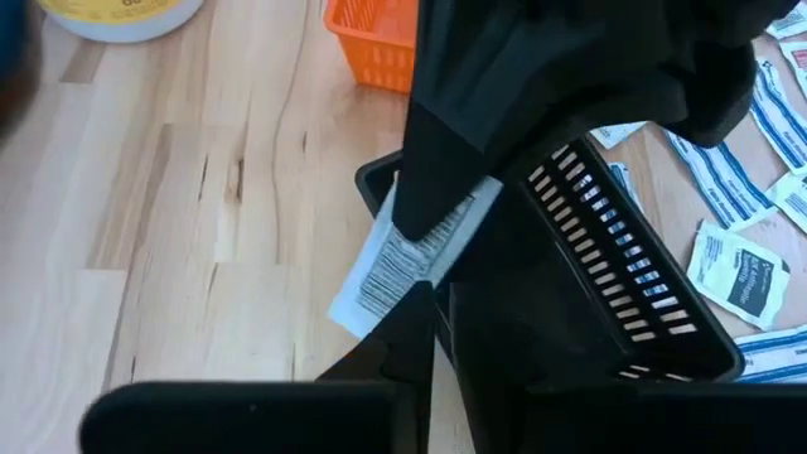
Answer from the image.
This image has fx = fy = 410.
Report the horizontal and vertical correction that brings the gripper in line with the orange basket @ 371,43. Use cm.
2.9 left, 7.5 up

How far would my fingertips travel in a straight line to get to the black basket @ 581,313? Use cm. Digits only.
15.1

If the gripper moves 20 centimetres in the direction it points, is it still short of the orange basket @ 371,43, or not? True or false?
False.

Tell me which way, left or right, the TCP should go for the thin white packet @ 738,273.
right

How far past the fingertips, in the pointing direction, is the thin white packet @ 738,273? Use cm. Digits only.
12.4

